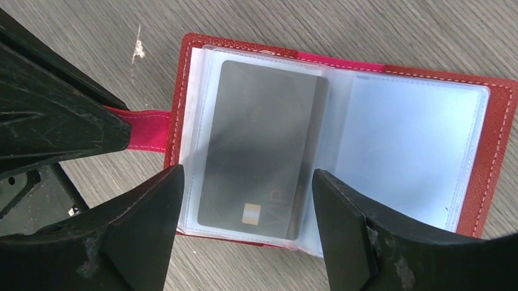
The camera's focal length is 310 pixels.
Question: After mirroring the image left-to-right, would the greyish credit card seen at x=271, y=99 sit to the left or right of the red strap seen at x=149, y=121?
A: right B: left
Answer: B: left

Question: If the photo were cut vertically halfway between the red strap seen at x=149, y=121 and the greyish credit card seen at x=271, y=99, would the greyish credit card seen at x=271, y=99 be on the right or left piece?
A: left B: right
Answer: B: right

